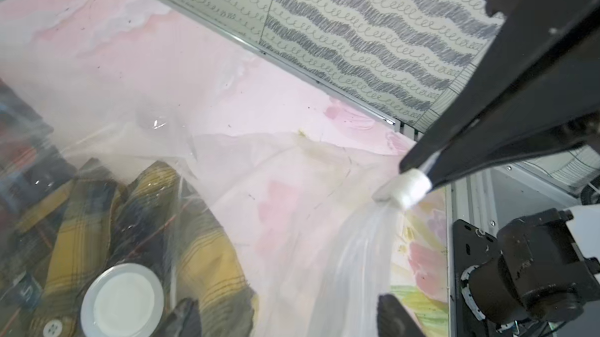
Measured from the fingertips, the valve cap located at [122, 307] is seven inches away.
